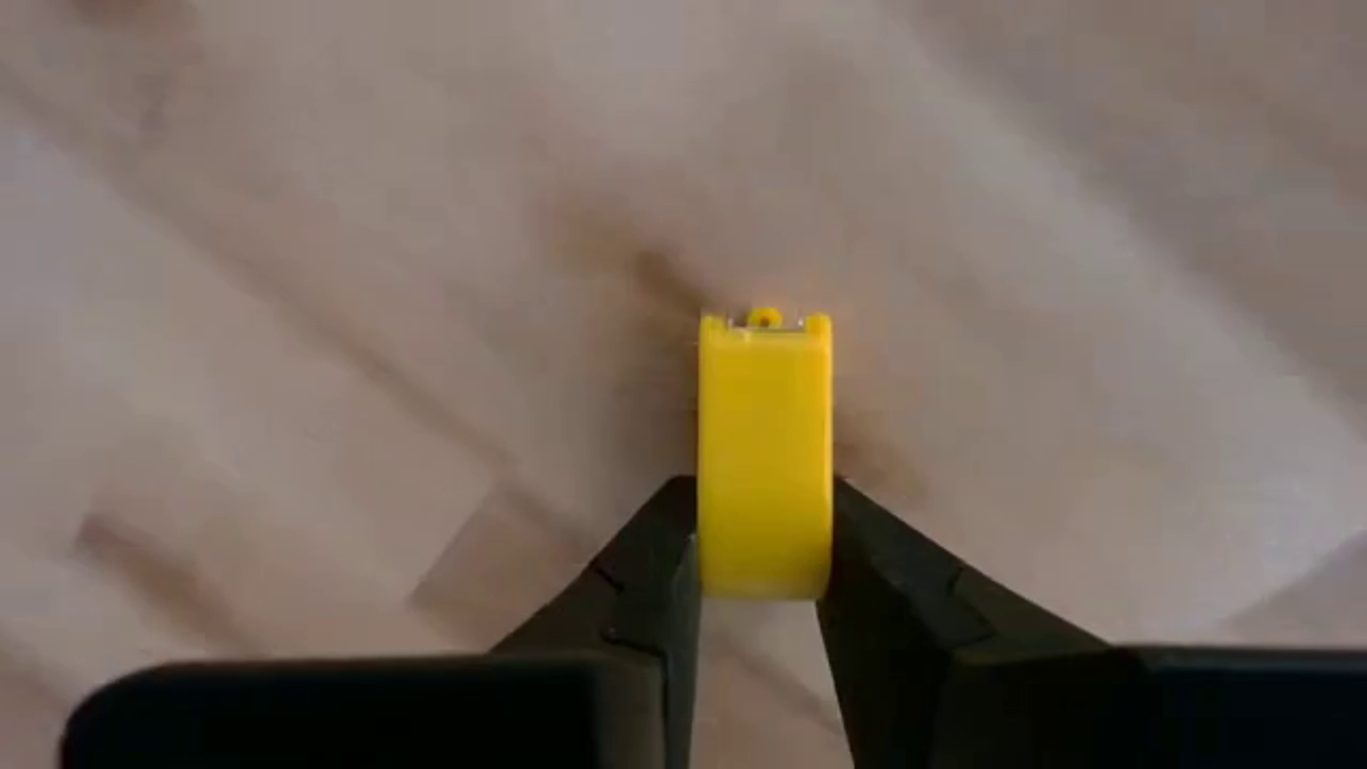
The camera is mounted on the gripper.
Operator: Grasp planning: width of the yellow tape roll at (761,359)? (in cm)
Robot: About 1.7 cm.
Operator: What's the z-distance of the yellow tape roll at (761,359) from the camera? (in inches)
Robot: About 3.6 in.
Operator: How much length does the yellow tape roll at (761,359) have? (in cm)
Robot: About 4.1 cm.
